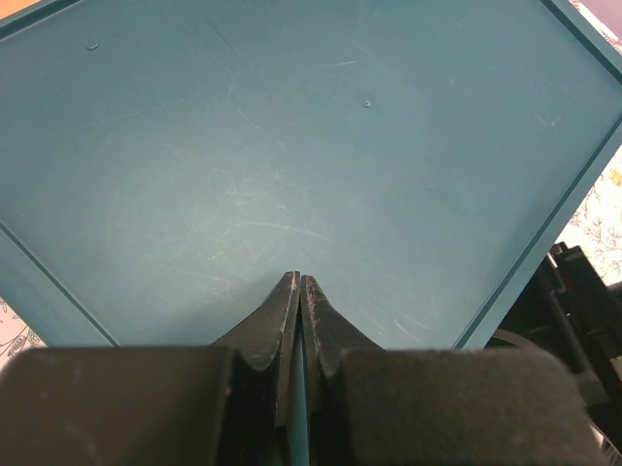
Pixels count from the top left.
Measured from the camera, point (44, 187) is 13.7 cm away.
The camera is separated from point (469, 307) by 17.3 cm.
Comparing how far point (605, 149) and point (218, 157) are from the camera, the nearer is point (218, 157).
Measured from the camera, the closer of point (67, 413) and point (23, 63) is point (67, 413).
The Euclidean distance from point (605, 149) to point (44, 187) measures 28.1 cm.
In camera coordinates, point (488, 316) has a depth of 17.1 cm.
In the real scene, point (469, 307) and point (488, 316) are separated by 0.9 cm, point to point.
